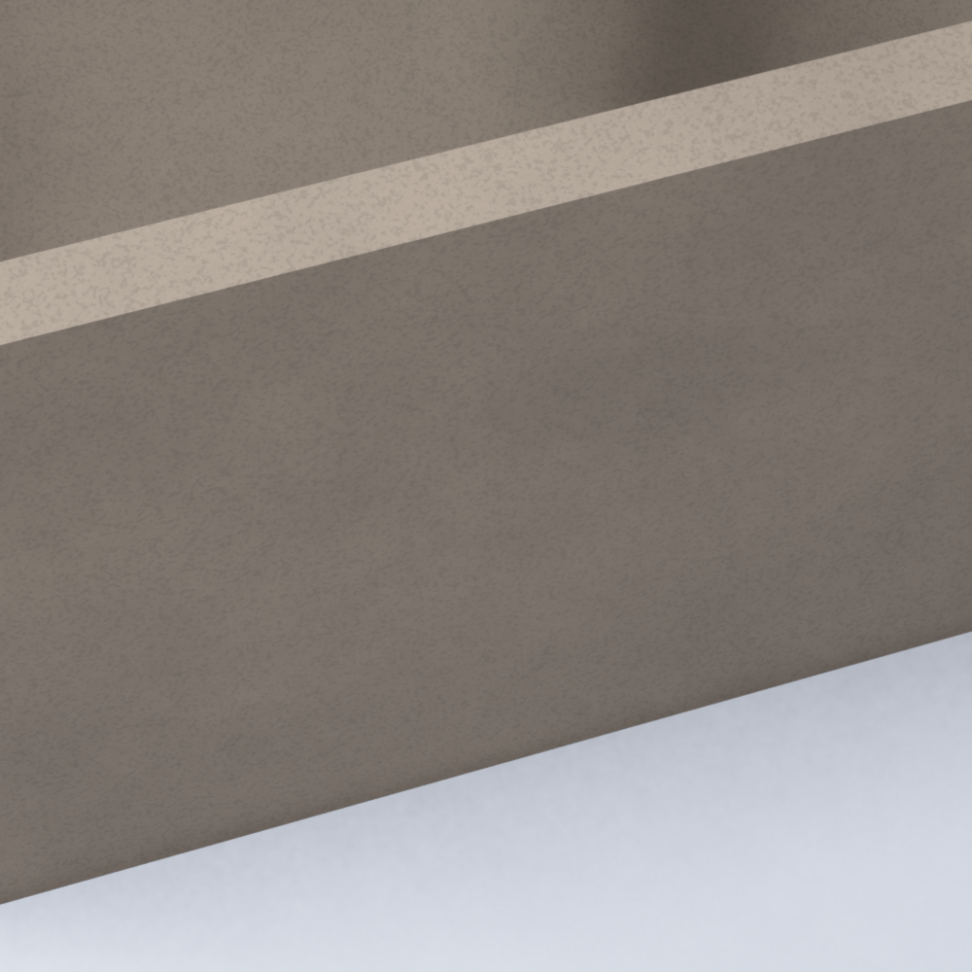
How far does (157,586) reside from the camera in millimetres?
630

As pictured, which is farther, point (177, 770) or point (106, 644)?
point (177, 770)

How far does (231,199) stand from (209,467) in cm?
18.4

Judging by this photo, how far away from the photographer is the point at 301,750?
69.1 cm

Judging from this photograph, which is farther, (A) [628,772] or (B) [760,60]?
(B) [760,60]

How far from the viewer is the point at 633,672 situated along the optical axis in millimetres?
708

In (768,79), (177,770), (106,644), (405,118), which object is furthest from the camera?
(405,118)

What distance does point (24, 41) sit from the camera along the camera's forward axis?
0.800 meters

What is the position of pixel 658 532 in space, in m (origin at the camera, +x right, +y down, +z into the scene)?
(0.029, 0.008, 0.668)

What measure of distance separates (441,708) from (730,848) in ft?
0.197

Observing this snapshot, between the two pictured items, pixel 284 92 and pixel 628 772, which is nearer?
pixel 628 772

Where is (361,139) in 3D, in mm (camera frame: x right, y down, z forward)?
(-25, -68, 790)

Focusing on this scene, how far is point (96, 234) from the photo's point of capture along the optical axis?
77.5cm

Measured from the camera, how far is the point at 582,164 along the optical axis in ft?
1.907

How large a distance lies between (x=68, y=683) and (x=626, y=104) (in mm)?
209

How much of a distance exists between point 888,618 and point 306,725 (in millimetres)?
112

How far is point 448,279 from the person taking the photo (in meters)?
0.584

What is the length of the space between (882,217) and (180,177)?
0.213 m

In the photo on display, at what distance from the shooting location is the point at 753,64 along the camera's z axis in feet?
2.637

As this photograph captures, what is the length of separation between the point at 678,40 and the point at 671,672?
15.4 cm

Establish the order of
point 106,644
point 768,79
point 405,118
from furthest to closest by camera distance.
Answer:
1. point 405,118
2. point 106,644
3. point 768,79

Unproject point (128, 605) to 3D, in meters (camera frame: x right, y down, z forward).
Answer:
(-0.056, 0.019, 0.631)

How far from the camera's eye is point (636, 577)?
0.679 metres
